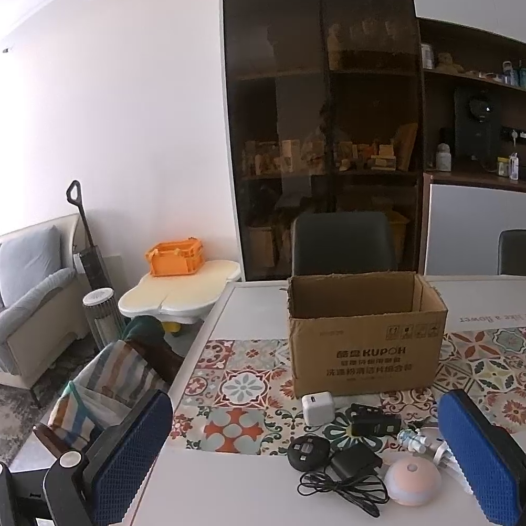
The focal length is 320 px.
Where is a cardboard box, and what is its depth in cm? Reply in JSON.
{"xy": [359, 332], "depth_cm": 44.7}
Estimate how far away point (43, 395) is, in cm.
144.6
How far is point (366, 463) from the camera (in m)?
0.363
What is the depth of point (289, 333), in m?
0.451
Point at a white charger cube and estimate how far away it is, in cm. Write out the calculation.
Pixel: (318, 406)
Edge pixels: (302, 411), (334, 407)
Span in the image = √((334 - 302)² + (411 - 407)²) = 32 px
True span ≈ 4.6 cm
Depth = focal length · true span / span in the image = 320 · 4.6 / 32 = 46.0 cm
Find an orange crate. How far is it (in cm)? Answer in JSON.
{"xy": [170, 259], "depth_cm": 165.2}
